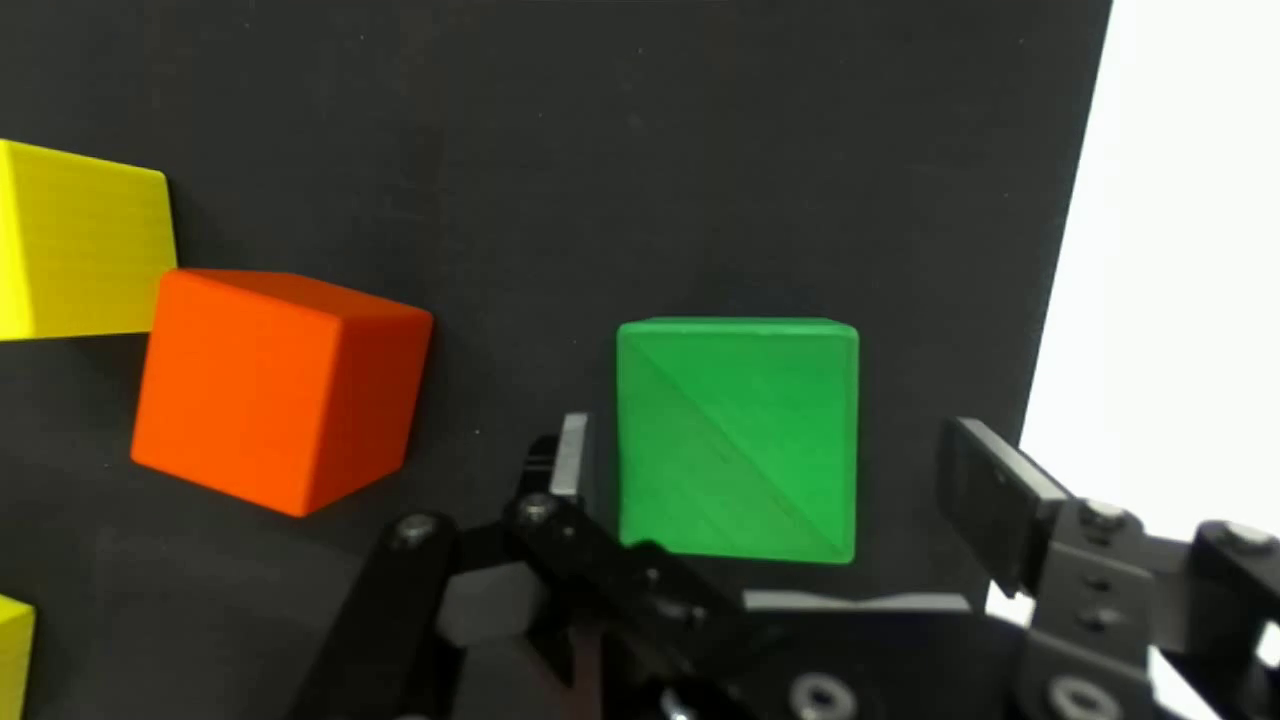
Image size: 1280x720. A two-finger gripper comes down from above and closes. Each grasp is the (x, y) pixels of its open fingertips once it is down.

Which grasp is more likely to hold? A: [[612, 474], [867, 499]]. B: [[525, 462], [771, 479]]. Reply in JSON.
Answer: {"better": "A", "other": "finger_hits_object"}

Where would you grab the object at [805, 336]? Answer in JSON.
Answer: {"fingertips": [[593, 415], [885, 424]]}

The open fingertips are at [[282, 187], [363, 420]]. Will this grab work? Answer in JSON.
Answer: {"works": false, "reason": "finger_hits_object"}

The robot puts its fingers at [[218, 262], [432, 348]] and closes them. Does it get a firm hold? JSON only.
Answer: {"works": true}

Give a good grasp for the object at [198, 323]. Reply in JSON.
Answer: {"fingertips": [[202, 263], [407, 502]]}

